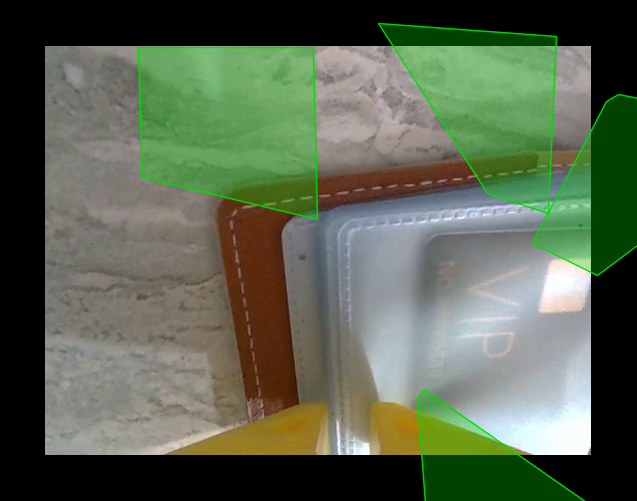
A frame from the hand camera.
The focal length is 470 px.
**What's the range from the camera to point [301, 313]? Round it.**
0.08 meters.

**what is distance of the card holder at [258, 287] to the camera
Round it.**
0.08 meters.

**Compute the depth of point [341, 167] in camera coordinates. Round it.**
0.08 meters.

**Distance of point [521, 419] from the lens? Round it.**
0.09 meters.

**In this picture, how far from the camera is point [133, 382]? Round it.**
0.09 meters.

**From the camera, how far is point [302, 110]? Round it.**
0.07 meters.

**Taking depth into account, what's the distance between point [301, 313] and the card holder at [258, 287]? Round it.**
0.01 meters.

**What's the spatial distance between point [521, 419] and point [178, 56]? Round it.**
0.09 meters.

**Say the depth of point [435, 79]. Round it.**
0.08 meters.

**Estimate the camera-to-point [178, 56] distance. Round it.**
0.06 meters.

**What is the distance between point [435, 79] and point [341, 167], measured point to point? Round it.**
0.02 meters.

